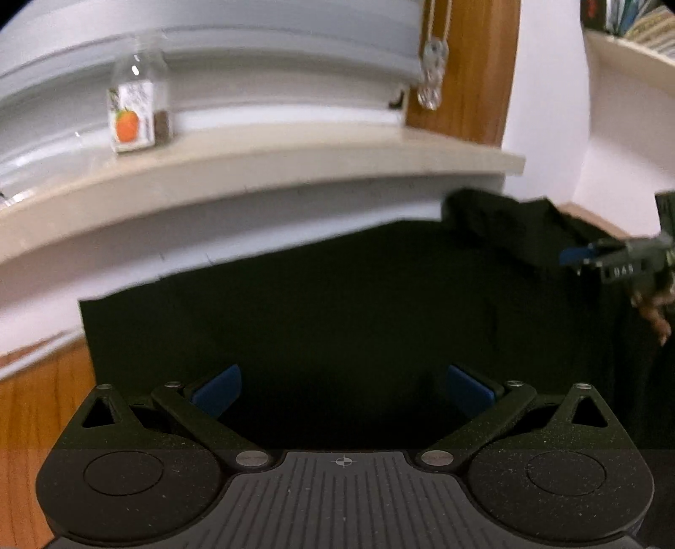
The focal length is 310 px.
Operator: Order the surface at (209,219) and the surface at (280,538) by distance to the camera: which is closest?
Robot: The surface at (280,538).
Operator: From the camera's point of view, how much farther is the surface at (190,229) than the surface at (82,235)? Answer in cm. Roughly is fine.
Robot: 5 cm.
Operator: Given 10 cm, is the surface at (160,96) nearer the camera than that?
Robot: No.
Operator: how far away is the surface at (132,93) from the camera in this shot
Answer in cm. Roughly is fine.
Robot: 14 cm.
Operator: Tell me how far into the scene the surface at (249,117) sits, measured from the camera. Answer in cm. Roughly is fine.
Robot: 27 cm.
